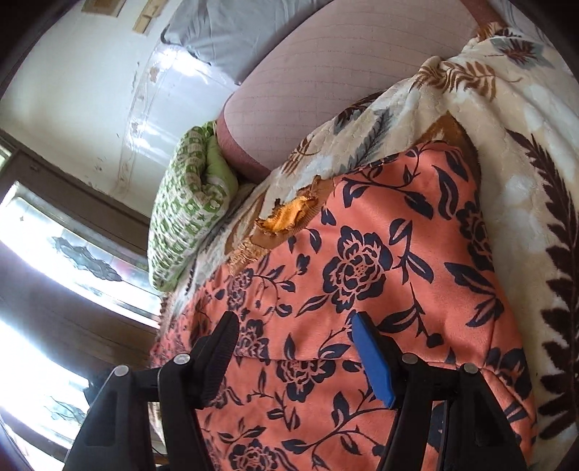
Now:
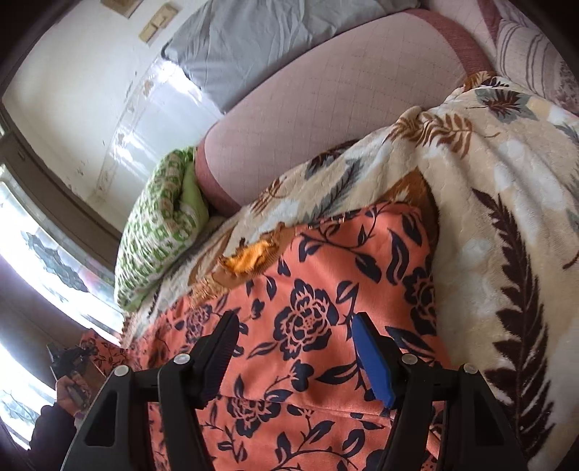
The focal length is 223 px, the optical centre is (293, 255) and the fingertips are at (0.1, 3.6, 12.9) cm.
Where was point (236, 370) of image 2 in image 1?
[285, 330]
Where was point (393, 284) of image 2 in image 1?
[447, 219]
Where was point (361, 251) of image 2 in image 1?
[409, 190]
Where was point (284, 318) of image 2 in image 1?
[333, 269]
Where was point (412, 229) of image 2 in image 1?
[457, 165]
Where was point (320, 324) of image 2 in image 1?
[373, 270]
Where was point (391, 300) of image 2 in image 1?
[448, 235]
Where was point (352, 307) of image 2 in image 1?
[407, 245]
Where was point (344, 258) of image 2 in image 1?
[393, 197]
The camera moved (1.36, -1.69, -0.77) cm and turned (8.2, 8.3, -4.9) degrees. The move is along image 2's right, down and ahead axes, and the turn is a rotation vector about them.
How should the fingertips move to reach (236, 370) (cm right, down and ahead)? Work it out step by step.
Same point in image 1: (285, 330)
Lens distortion: too large to triangulate
Estimated depth ~ 19.4 cm
Right of the camera ~ -5.6 cm
Down from the camera ~ 11.4 cm
Offset = (right, down, depth) - fingertips = (-5.6, 11.4, 19.4) - (0.1, 3.6, 12.9) = (-5.7, 7.8, 6.5) cm
Between the fingers? no
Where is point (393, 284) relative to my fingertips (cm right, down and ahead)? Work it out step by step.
Same point in image 1: (447, 219)
Lens distortion: too large to triangulate
Estimated depth ~ 14.1 cm
Right of the camera ~ 6.8 cm
Down from the camera ~ 2.0 cm
Offset = (right, down, depth) - fingertips = (6.8, 2.0, 14.1) - (0.1, 3.6, 12.9) = (6.7, -1.6, 1.2) cm
Between the fingers? no
